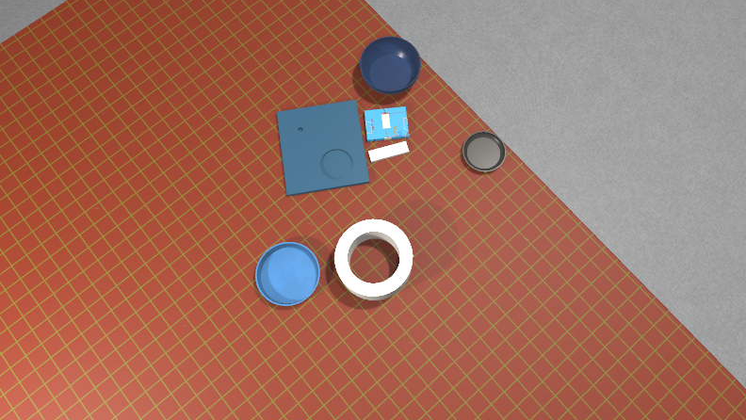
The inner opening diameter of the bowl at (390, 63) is 96 mm.
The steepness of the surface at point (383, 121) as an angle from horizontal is 0°.
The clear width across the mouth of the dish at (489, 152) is 66 mm.
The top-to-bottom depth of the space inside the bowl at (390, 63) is 33 mm.
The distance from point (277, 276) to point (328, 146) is 219 mm.
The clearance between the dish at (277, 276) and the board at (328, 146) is 77 mm.
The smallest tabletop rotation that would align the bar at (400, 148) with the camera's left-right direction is 15°.
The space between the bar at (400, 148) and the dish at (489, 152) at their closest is 85 mm.
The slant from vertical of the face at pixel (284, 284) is 90°.
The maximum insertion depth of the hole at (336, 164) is 4 mm.
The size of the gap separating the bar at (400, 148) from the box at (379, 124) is 7 mm.
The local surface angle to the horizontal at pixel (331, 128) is 0°.
